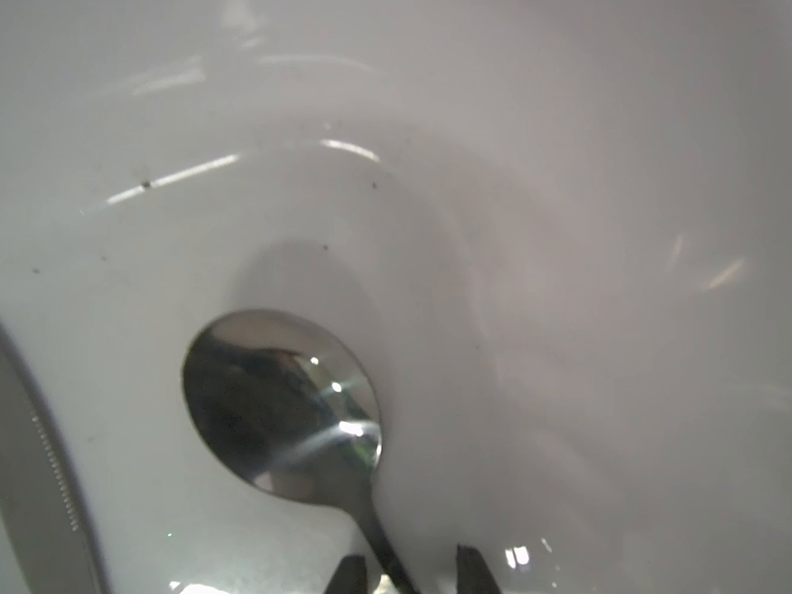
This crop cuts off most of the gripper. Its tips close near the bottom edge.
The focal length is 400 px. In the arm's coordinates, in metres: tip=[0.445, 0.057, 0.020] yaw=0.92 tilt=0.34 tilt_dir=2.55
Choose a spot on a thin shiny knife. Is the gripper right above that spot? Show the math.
Thin shiny knife: pixel (5, 412)
Where the gripper would land: (402, 571)
Gap right in the picture ≈ -0.086 m
Gap up in the picture ≈ 0.037 m
Picture right, in the arm's axes = (cos(yaw), sin(yaw)) = (cos(0.92), sin(0.92)) = (0.606, 0.796)
Picture up, in the arm's axes = (-sin(yaw), cos(yaw)) = (-0.796, 0.606)
Move = gap right × picture right + gap up × picture up = -0.086 × (0.606, 0.796) + 0.037 × (-0.796, 0.606) = (-0.082, -0.046) m
Target = tip + move = (0.445, 0.057) + (-0.082, -0.046) = (0.363, 0.011) m
Length of the move = √((-0.082)² + (-0.046)²) = 0.094 m
Lined up (within 0.02 m)? 0.094 ≥ 0.02, so no
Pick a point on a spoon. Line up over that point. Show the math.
Spoon: pixel (276, 385)
Where the gripper would land: (402, 571)
Gap right in the picture ≈ -0.026 m
Gap up in the picture ≈ 0.043 m
Picture right, in the arm's axes = (cos(yaw), sin(yaw)) = (cos(0.92), sin(0.92)) = (0.606, 0.796)
Picture up, in the arm's axes = (-sin(yaw), cos(yaw)) = (-0.796, 0.606)
Move = gap right × picture right + gap up × picture up = -0.026 × (0.606, 0.796) + 0.043 × (-0.796, 0.606) = (-0.050, 0.005) m
Target = tip + move = (0.445, 0.057) + (-0.050, 0.005) = (0.395, 0.062) m
Length of the move = √((-0.050)² + 0.005²) = 0.050 m
Lined up before moving (within 0.02 m)? 0.050 ≥ 0.02, so no
